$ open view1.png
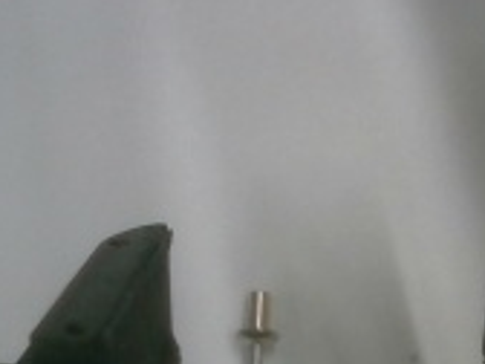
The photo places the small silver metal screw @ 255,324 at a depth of 13 centimeters.
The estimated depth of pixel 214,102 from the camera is 15 centimeters.
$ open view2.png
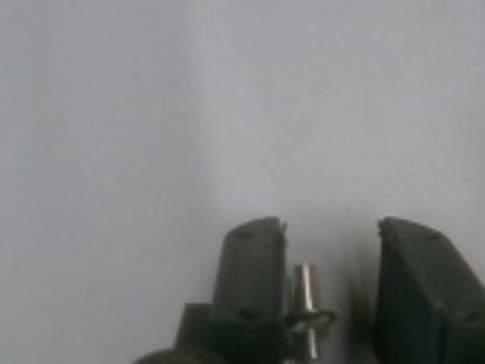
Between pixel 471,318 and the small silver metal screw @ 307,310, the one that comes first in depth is pixel 471,318.
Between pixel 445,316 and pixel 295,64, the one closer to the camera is pixel 445,316.
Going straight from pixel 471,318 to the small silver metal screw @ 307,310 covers 4 centimeters.
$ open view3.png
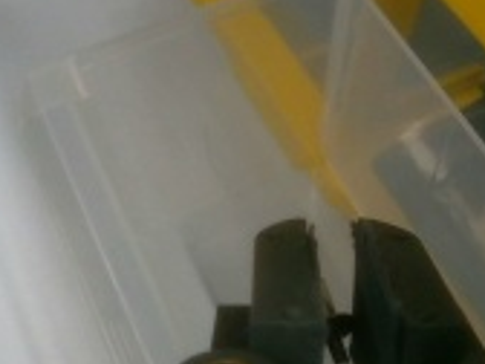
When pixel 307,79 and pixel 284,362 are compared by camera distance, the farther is pixel 307,79.
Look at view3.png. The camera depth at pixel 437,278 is 8 centimeters.
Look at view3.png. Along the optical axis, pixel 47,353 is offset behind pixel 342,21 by 5 centimeters.
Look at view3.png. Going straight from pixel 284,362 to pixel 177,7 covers 23 centimeters.
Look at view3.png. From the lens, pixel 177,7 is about 28 centimeters away.
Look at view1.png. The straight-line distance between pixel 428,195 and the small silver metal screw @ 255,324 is 5 centimeters.
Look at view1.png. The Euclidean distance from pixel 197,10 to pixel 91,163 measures 5 centimeters.
